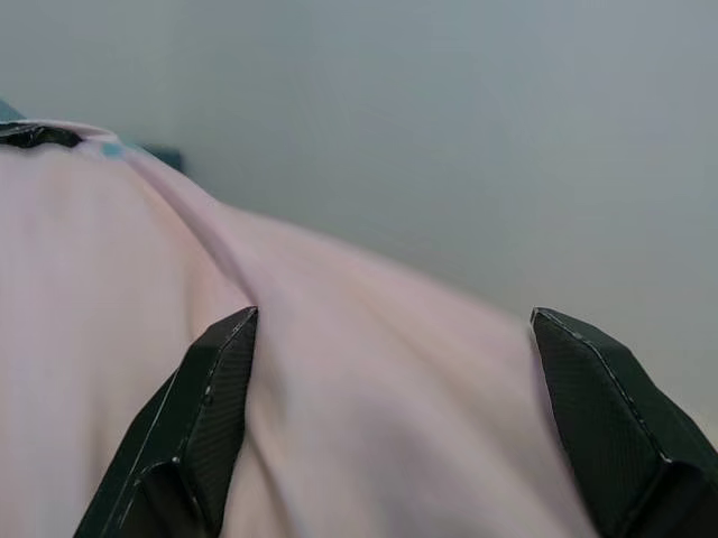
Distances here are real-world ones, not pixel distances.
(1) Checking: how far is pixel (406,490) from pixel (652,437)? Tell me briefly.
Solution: Estimated: 40 mm.
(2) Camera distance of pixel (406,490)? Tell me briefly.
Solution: 80 mm or so.
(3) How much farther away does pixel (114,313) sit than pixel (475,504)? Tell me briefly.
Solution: Close to 31 mm.
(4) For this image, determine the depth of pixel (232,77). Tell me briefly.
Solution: That's 837 mm.
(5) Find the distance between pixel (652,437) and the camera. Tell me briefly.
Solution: Looks like 66 mm.
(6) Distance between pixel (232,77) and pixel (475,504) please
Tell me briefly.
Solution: About 888 mm apart.
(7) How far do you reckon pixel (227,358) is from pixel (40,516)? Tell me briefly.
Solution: Around 37 mm.
